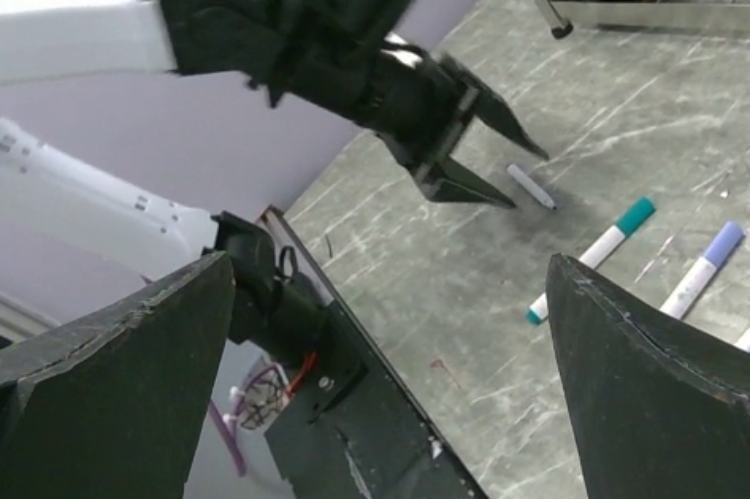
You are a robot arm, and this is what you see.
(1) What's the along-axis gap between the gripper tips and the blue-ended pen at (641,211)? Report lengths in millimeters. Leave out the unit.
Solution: 198
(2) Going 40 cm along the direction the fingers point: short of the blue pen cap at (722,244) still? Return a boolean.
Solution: false
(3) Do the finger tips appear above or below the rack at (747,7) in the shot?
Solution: below
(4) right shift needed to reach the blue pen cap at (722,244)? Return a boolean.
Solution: true
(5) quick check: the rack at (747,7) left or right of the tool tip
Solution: right
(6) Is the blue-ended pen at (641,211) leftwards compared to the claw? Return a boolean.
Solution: false
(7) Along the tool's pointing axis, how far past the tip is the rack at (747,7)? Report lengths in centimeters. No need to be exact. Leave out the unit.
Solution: 32
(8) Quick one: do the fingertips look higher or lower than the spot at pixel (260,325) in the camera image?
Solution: higher
